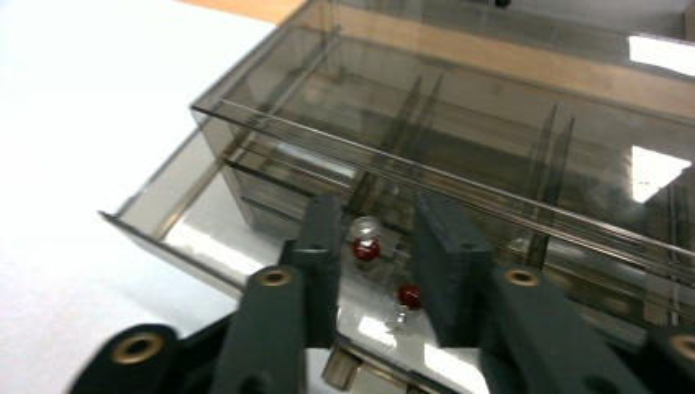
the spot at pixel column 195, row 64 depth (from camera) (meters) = 0.35
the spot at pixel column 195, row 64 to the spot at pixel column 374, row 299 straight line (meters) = 0.28
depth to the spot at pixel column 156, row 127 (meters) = 0.30
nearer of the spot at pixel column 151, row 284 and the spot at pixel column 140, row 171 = spot at pixel column 151, row 284
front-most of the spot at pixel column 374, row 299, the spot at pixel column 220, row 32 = spot at pixel column 374, row 299
